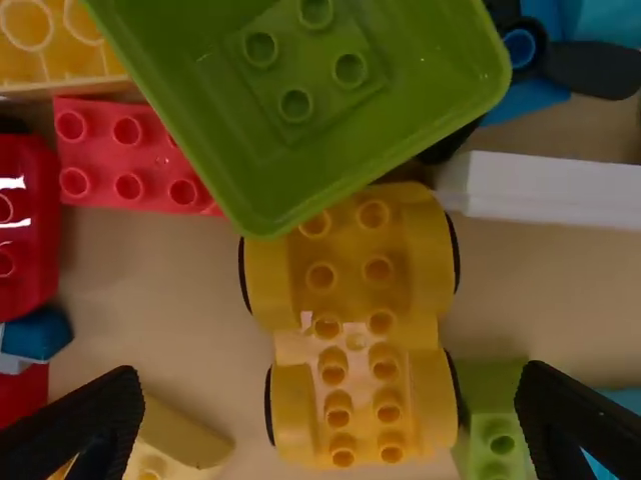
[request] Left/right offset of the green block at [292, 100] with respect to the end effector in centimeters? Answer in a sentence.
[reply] To line the gripper up with the green block at [292, 100], it needs to move 1.0cm to the left.
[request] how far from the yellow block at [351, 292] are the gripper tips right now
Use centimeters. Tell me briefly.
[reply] Distance from the fingertips to the yellow block at [351, 292]: 2.8cm.
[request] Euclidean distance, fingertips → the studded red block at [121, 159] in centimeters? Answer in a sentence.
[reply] The separation between the fingertips and the studded red block at [121, 159] measures 9.0cm.
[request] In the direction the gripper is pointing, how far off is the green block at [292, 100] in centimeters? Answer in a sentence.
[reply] The remaining forward travel before the fingers are even with the green block at [292, 100] is 3.7cm.
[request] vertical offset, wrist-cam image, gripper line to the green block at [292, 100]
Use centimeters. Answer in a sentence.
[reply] To line the gripper up with the green block at [292, 100] in its own frame, it must move 6.2cm up.
